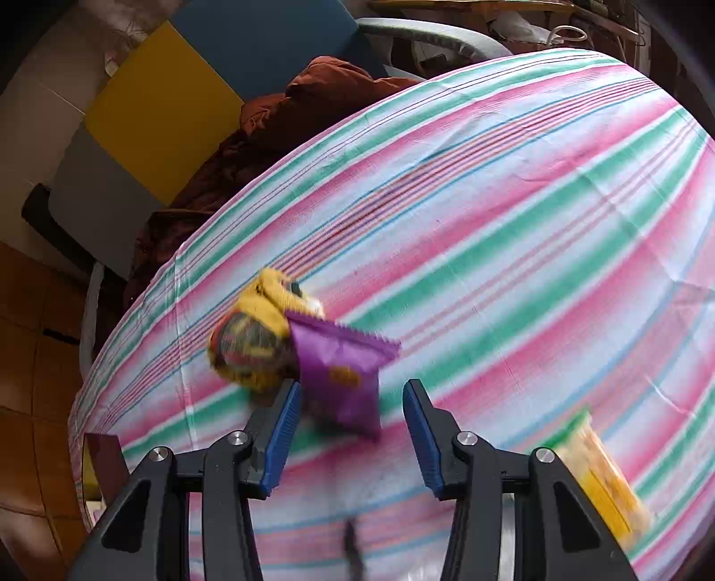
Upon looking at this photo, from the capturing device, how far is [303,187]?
21.8 cm

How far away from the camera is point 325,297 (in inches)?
6.89

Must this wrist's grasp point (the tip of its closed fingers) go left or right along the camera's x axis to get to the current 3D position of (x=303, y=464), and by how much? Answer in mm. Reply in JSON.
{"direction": "left", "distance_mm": 30}

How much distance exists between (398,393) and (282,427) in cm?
7.1

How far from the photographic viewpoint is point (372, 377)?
11.6 cm

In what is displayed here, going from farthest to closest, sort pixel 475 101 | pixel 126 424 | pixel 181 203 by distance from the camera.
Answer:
pixel 181 203 → pixel 126 424 → pixel 475 101

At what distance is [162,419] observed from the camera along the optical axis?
210mm

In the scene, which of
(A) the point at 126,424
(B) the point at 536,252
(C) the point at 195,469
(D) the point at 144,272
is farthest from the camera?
(D) the point at 144,272

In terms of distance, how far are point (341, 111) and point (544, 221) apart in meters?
0.238

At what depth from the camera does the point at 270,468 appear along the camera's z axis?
0.069 meters

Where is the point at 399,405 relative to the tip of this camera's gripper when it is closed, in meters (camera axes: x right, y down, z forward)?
(0.024, 0.013, 0.008)

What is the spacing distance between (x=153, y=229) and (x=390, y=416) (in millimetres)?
576

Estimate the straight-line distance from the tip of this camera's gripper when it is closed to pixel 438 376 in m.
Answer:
0.044

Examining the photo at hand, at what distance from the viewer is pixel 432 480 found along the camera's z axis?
0.066m

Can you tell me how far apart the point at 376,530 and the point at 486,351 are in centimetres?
11.6

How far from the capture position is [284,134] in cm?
30.4

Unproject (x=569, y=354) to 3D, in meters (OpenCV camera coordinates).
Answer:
(0.113, 0.022, 0.108)

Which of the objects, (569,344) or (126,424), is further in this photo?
(126,424)

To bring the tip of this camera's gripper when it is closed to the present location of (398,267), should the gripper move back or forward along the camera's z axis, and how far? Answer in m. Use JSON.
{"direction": "forward", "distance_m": 0.032}

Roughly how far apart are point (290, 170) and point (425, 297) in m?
0.185

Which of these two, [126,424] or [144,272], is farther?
[144,272]

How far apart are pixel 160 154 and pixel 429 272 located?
31.51 inches

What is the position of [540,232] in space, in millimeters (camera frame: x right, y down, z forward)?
(113, -47, 131)

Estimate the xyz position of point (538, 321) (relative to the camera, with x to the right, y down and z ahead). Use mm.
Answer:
(98, 5, 120)

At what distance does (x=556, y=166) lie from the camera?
0.440 feet

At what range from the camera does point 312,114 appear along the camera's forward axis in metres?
0.256

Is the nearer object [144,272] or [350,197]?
[350,197]
